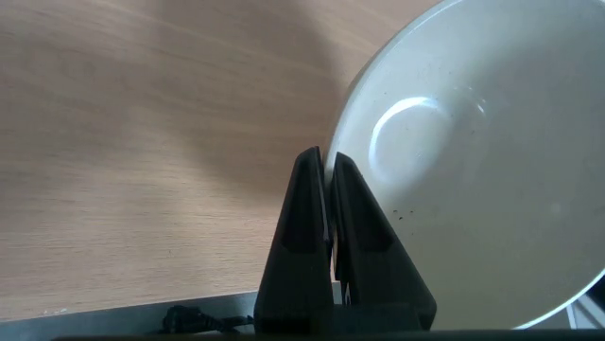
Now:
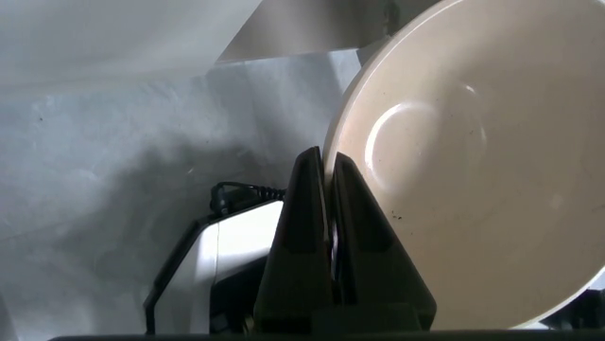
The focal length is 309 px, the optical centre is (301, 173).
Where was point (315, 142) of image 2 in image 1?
hidden
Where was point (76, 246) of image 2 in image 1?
out of view
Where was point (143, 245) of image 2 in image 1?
out of view
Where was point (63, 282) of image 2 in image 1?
out of view
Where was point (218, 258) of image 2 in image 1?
out of view
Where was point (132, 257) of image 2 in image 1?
out of view
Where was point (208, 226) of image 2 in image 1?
out of view
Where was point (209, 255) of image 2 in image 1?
out of view
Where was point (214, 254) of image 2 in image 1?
out of view
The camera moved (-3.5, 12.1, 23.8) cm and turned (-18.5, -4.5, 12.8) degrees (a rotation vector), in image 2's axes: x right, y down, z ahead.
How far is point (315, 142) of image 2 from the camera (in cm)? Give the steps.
Match in image 1: hidden, so can't triangulate
Estimated depth ≈ 85.6 cm
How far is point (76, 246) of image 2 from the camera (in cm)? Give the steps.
Match in image 1: out of view, so can't triangulate
Estimated depth ≈ 61.2 cm
